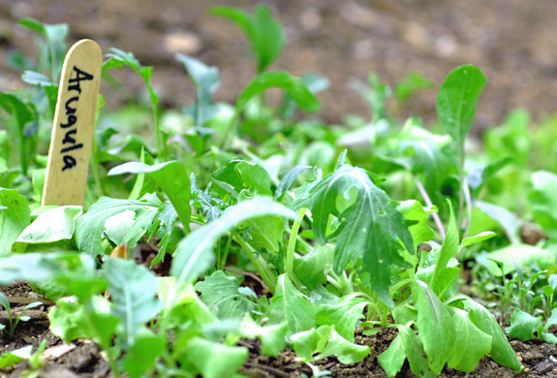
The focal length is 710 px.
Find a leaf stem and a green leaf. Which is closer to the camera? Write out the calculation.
Leaf stem: at (460, 187), depth ≈ 40.7 cm
Green leaf: at (359, 226), depth ≈ 30.3 cm
Depths: 30.3 < 40.7
Answer: green leaf
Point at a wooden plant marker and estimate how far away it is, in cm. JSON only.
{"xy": [75, 125], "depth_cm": 36.8}
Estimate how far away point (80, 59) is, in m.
0.36
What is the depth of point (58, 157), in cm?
36.7
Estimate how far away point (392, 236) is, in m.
0.30
